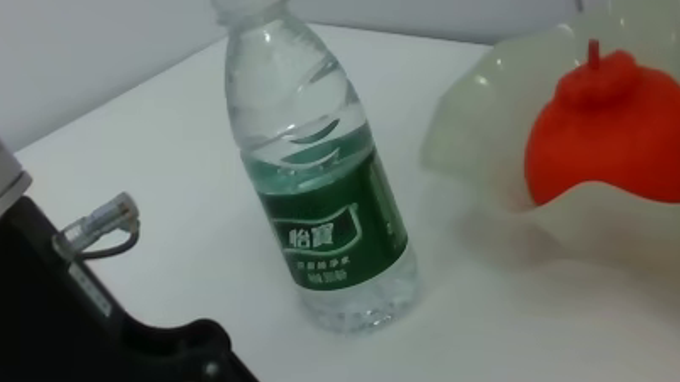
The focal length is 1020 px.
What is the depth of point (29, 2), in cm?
88.6
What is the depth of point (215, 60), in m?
0.93
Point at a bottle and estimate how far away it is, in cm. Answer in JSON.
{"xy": [313, 154], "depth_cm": 43.9}
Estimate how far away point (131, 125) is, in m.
0.85
